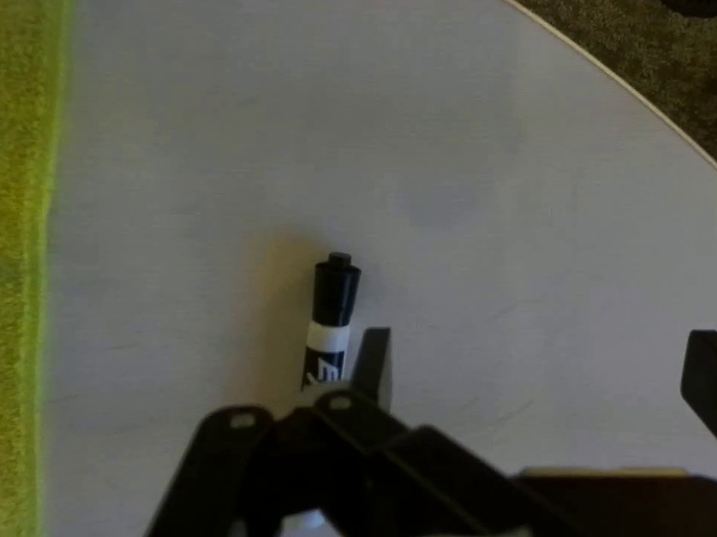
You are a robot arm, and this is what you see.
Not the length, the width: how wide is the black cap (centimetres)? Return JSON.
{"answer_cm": 1.7}

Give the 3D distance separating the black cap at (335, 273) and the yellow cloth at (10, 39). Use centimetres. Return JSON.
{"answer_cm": 14.3}

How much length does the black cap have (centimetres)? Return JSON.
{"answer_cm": 3.0}

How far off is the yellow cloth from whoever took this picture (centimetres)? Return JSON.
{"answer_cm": 19.8}

